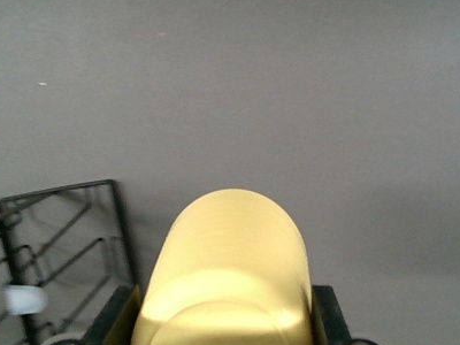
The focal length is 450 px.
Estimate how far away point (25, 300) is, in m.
0.305
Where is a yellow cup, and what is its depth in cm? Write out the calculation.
Position in the image: (222, 340)
Endpoints: (140, 309), (309, 309)
Size in pixels = 309 - 140 = 169 px
True size ~ 5.1 cm
Distance from the camera = focal length * true size / size in pixels = 450 * 5.1 / 169 = 13.6 cm
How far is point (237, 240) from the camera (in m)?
0.150
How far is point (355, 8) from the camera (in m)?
0.393
